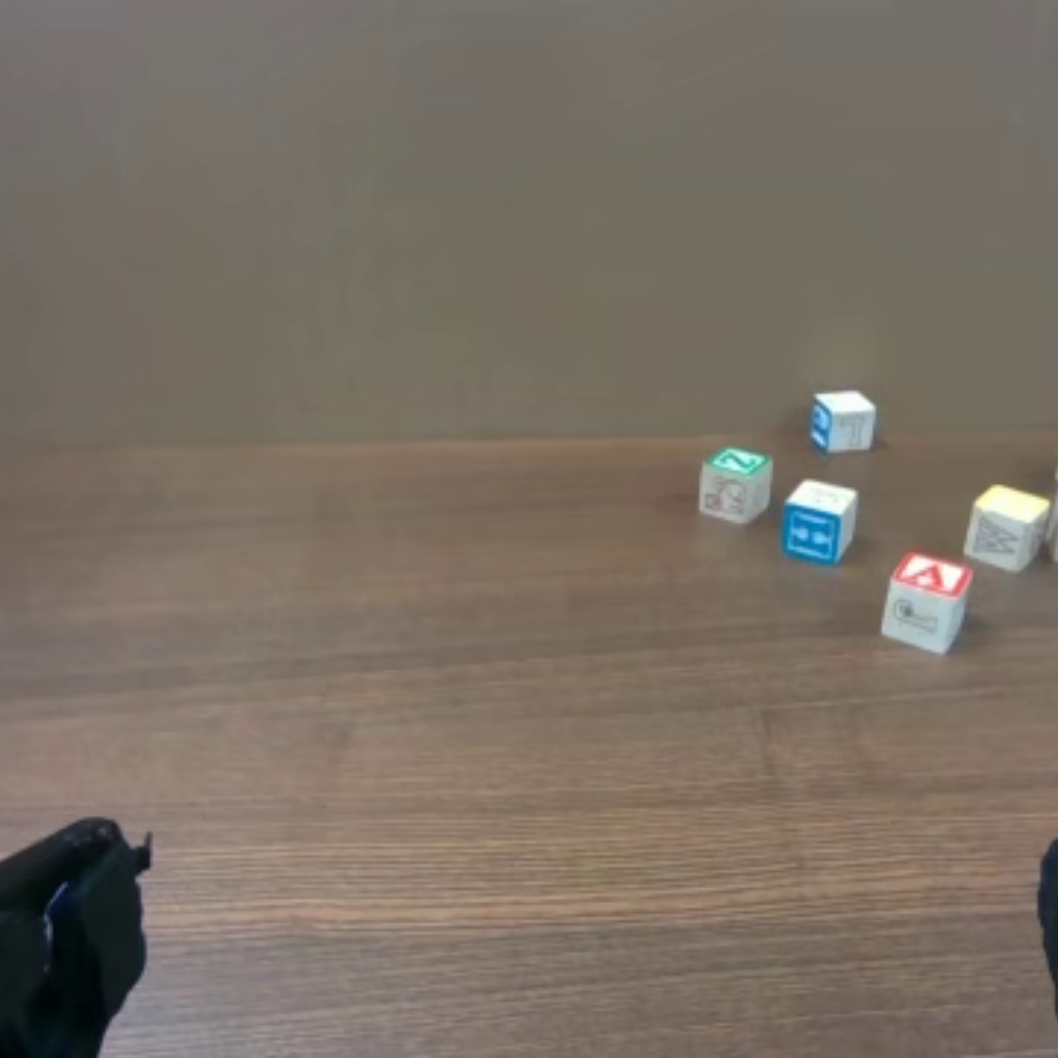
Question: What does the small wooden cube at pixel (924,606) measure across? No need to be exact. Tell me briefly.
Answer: The small wooden cube at pixel (924,606) has a width of 3 cm.

